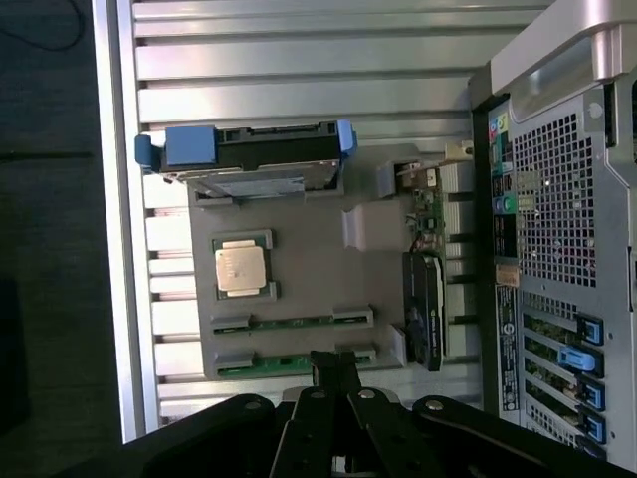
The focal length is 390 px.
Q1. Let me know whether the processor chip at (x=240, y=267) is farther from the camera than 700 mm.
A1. nope

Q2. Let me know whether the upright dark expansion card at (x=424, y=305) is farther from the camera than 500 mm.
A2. nope

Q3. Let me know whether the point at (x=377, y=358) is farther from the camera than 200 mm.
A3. yep

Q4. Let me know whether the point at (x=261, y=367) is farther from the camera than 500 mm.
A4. nope

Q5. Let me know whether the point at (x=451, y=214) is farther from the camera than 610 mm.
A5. nope

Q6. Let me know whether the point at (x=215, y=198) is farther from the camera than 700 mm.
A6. nope

